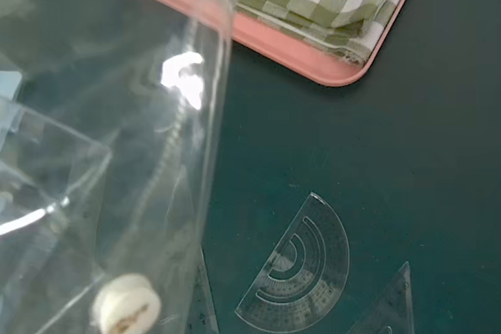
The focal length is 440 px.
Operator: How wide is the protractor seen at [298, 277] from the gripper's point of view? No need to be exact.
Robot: 58 millimeters
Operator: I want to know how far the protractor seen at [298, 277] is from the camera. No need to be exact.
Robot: 326 millimeters
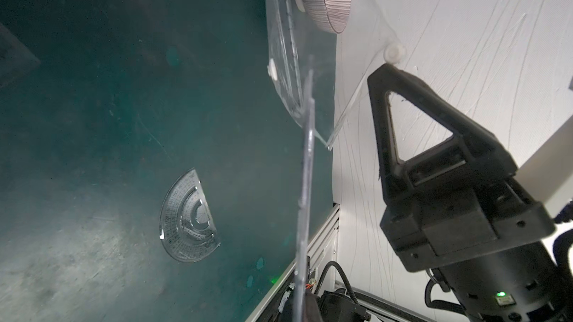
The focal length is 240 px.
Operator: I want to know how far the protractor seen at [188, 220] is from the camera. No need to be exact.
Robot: 237 millimeters
